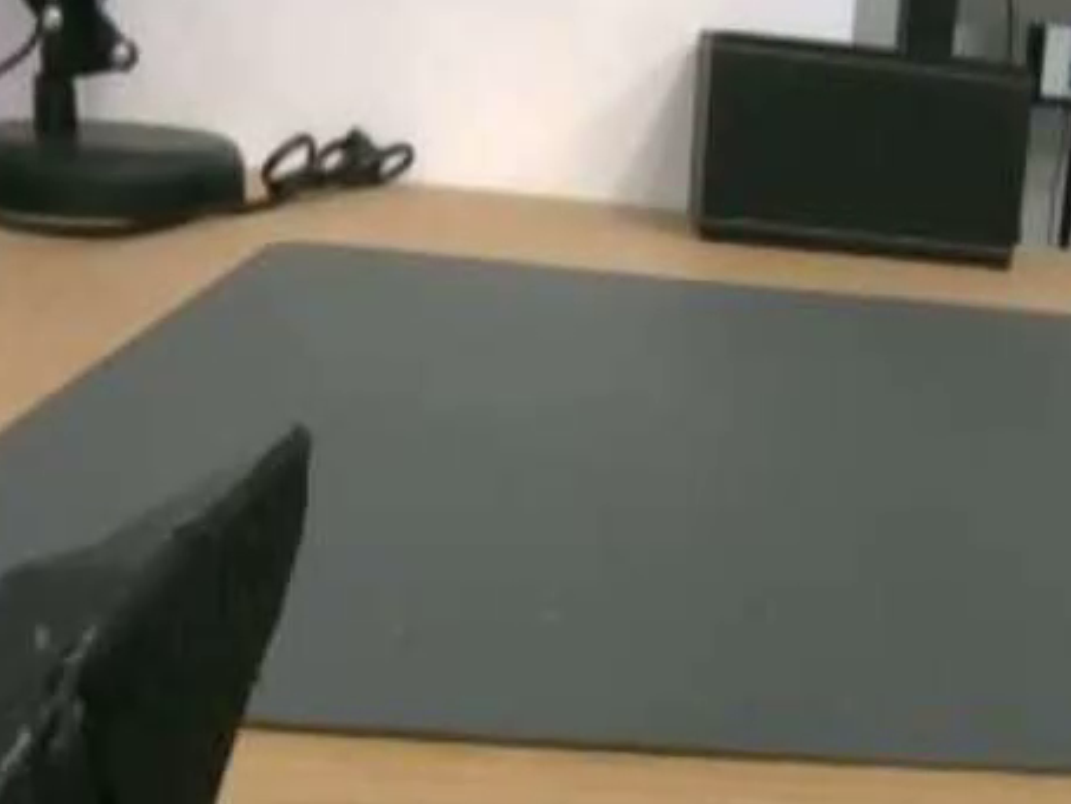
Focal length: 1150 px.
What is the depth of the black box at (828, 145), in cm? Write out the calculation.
True size ≈ 21.2 cm
Opposite edges: (696, 133), (1024, 164)
Apparent size = √((1024 - 696)² + (164 - 133)²) = 329 px
Distance = focal length · true size / apparent size = 1150 · 21.2 / 329 = 74.1 cm
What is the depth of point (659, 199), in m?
0.862
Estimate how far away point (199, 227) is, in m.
0.645
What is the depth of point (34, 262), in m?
0.560
